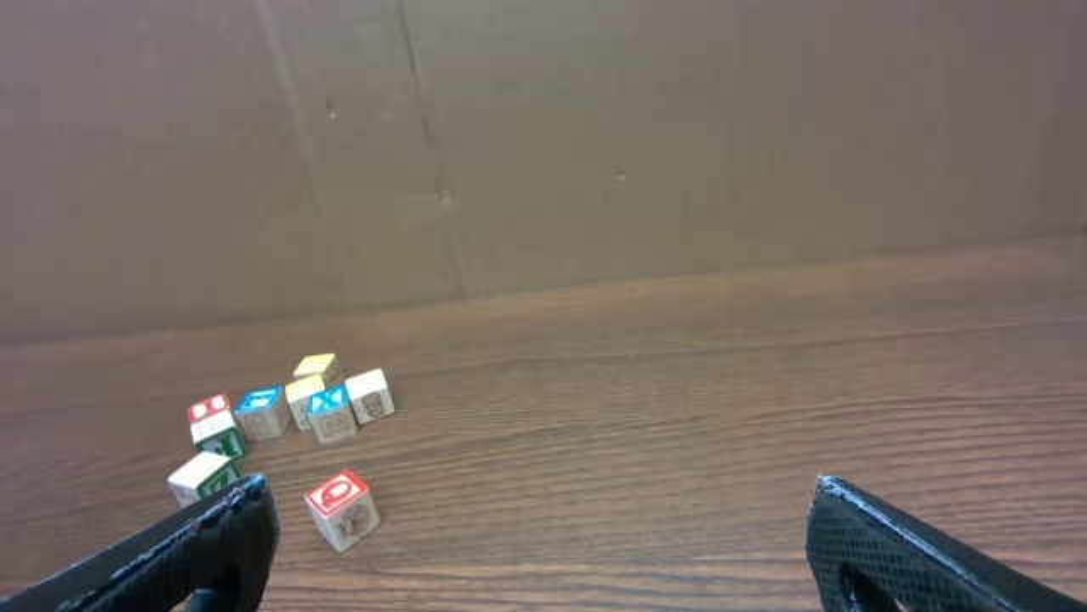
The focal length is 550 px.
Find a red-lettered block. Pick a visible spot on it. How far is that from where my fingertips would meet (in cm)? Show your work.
Where the fingertips would meet: pixel (537, 505), depth ≈ 9.5 cm
Red-lettered block: pixel (342, 502), depth ≈ 33.2 cm
Forward = object depth - fingertip depth = 33.2 - 9.5 = 23.7 cm
Right of the fingertips ≈ -11.8 cm
Down from the fingertips ≈ 8.6 cm
Straight-line distance = √(forward² + right² + down²) = √(23.7² + (-11.8)² + 8.6²) = 27.8 cm
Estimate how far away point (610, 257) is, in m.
0.623
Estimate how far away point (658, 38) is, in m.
0.525
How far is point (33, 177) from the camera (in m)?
0.644
